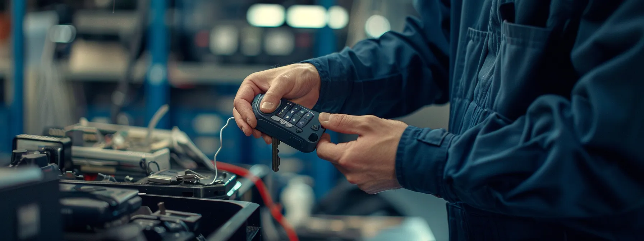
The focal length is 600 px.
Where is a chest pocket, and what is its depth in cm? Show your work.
Location: (520, 69)
Opposite edges: (507, 117), (530, 26)
Apparent span = √((530 - 507)² + (117 - 26)²) = 94 px
Actual span ≈ 13.5 cm
Distance from the camera = focal length · actual span / apparent span = 600 · 13.5 / 94 = 86.2 cm
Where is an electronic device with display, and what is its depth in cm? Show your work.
Location: (290, 124)
Opposite edges: (252, 107), (321, 137)
Apparent span = √((321 - 252)² + (137 - 107)²) = 75 px
Actual span ≈ 12.5 cm
Distance from the camera = focal length · actual span / apparent span = 600 · 12.5 / 75 = 100.0 cm
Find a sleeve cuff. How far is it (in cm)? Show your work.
Location: (424, 160)
Opposite edges: (418, 128), (428, 193)
Apparent span = √((428 - 418)² + (193 - 128)²) = 66 px
Actual span ≈ 9.7 cm
Distance from the camera = focal length · actual span / apparent span = 600 · 9.7 / 66 = 88.2 cm
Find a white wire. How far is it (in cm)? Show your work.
Location: (219, 150)
Opposite edges: (210, 184), (228, 118)
Apparent span = √((228 - 210)² + (184 - 118)²) = 68 px
Actual span ≈ 11.9 cm
Distance from the camera = focal length · actual span / apparent span = 600 · 11.9 / 68 = 105.0 cm
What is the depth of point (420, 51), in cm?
124.7
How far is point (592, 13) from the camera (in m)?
0.773
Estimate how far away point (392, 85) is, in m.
1.217
